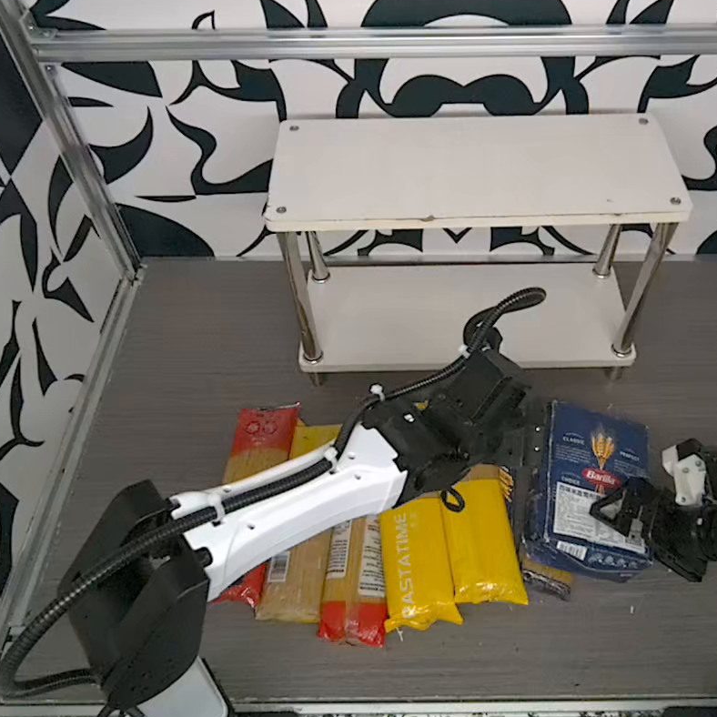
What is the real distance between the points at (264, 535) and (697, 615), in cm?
61.7
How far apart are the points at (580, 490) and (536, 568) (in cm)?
11.0
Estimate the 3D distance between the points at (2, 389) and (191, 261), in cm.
41.9
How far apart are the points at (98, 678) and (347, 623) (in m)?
0.399
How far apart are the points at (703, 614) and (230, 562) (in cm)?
63.4
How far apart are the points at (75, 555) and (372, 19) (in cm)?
76.3
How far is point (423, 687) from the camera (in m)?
0.798
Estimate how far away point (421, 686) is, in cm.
79.9
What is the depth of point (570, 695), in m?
0.792
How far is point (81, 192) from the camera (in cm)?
111.8
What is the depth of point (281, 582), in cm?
84.3
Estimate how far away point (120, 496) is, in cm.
46.1
